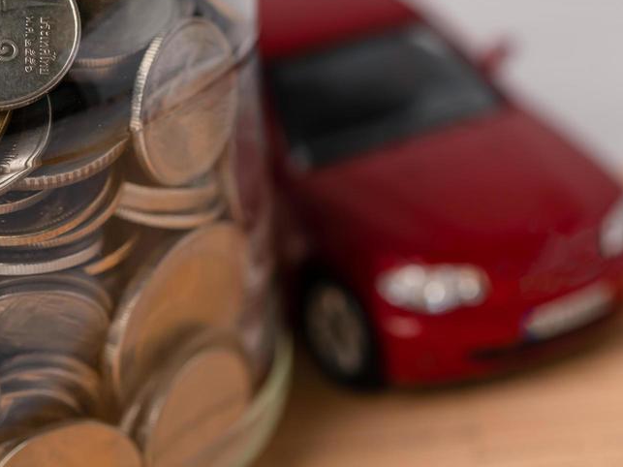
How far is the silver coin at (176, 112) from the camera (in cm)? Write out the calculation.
Edge pixels: (185, 19), (185, 185)
Physical size ≈ 2.2 cm
Apparent size = 185 - 19 = 166 px
Focal length ≈ 2530 px
Depth = focal length × physical size / apparent size = 2530 × 2.2 / 166 = 33.5 cm
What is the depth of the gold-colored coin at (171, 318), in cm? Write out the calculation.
Edge pixels: (103, 357), (250, 261)
Physical size ≈ 2.3 cm
Apparent size = √((250 - 103)² + (357 - 261)²) = 176 px
Depth = focal length × physical size / apparent size = 2530 × 2.3 / 176 = 33.1 cm
